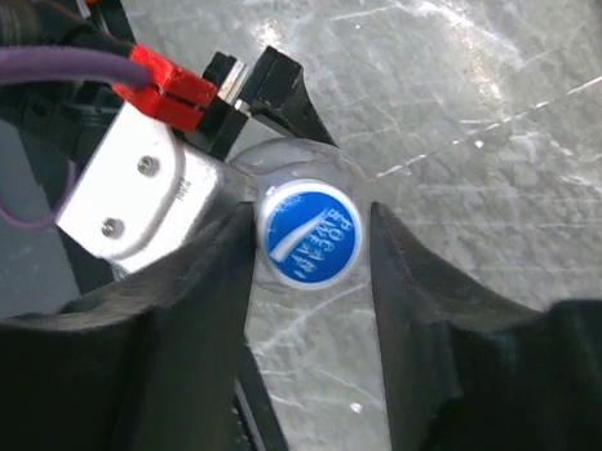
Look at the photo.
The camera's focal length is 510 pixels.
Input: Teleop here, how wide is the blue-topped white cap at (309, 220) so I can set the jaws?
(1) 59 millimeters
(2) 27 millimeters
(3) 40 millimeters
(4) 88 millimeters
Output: 2
